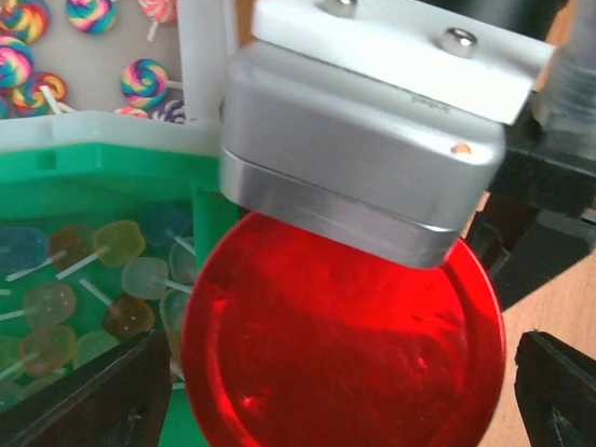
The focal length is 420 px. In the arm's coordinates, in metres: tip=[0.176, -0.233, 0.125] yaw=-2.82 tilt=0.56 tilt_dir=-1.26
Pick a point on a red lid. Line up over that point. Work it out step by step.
Red lid: pixel (329, 352)
Going straight down, the gripper lands at: (344, 358)
Error right in the picture ~ -0.003 m
Error up in the picture ~ 0.003 m
Picture right, in the arm's axes = (cos(yaw), sin(yaw)) = (cos(-2.82), sin(-2.82)) = (-0.949, -0.316)
Picture up, in the arm's axes = (-sin(yaw), cos(yaw)) = (0.316, -0.949)
Move = error right * picture right + error up * picture up = -0.003 * (-0.949, -0.316) + 0.003 * (0.316, -0.949) = (0.004, -0.002) m
New position = tip + move = (0.176, -0.233) + (0.004, -0.002) = (0.180, -0.235) m
Distance to move = sqrt(0.004**2 + (-0.002)**2) = 0.004 m
Lined up before the move (within 0.02 m)? 0.004 < 0.02, so yes
